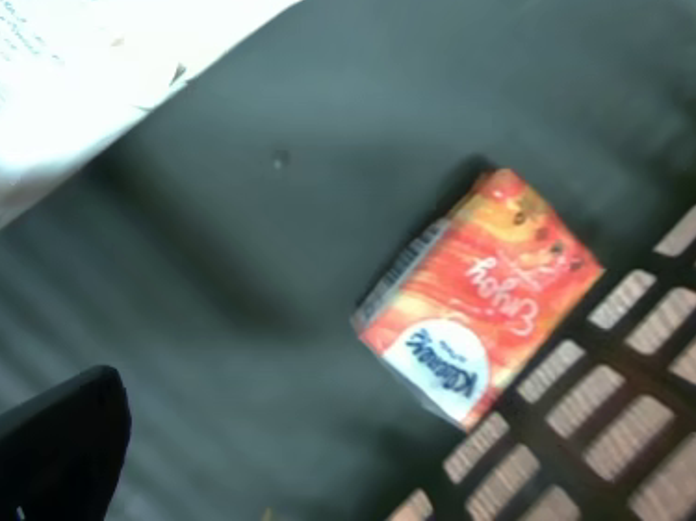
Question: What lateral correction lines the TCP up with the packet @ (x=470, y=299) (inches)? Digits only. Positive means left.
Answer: -0.4

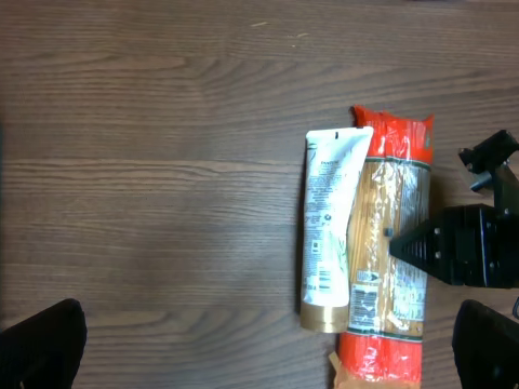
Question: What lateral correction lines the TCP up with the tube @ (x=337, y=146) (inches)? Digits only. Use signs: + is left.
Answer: -3.1

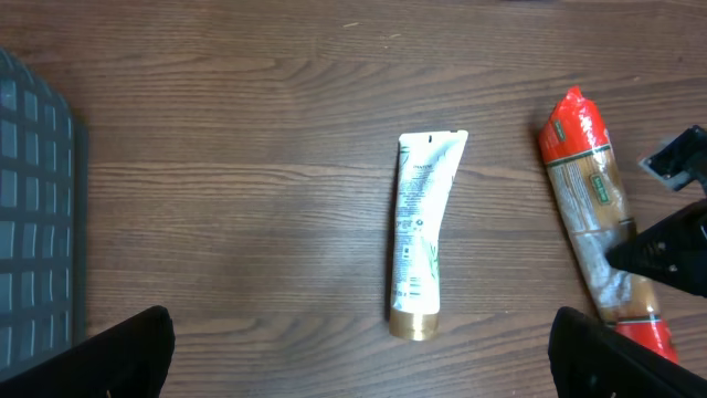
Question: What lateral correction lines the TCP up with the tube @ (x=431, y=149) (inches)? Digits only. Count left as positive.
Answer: -3.1

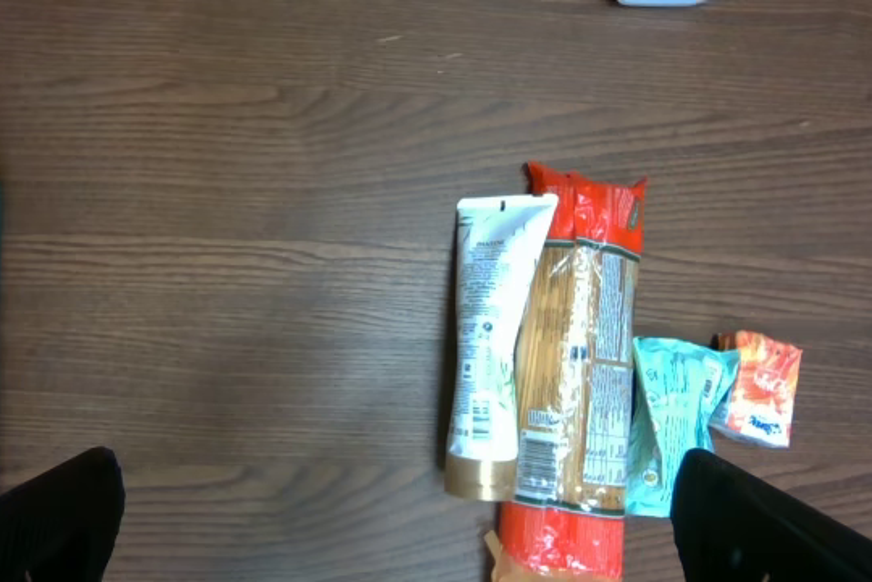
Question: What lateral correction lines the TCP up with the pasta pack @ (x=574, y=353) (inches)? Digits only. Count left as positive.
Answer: -5.0

